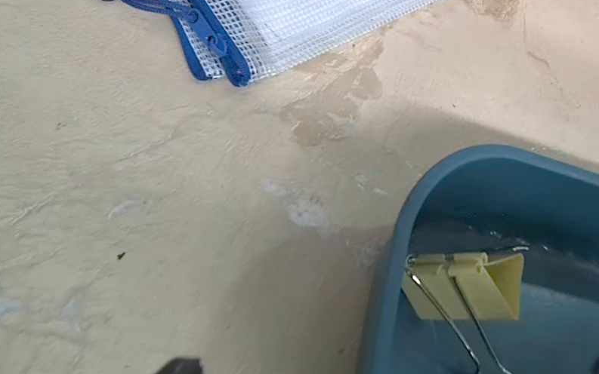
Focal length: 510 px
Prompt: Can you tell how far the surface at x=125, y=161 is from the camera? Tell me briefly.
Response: Close to 0.238 m.

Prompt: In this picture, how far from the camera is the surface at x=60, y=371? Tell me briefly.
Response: Looks like 0.214 m.

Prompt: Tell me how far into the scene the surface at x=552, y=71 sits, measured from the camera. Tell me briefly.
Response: Looks like 0.291 m.

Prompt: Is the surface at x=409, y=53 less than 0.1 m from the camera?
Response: nope

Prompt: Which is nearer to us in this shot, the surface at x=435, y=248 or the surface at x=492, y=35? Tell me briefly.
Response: The surface at x=435, y=248 is closest.

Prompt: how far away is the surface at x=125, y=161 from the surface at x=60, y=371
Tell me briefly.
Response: About 0.073 m, straight-line.

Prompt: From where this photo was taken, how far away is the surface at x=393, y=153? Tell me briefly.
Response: That's 0.257 m.

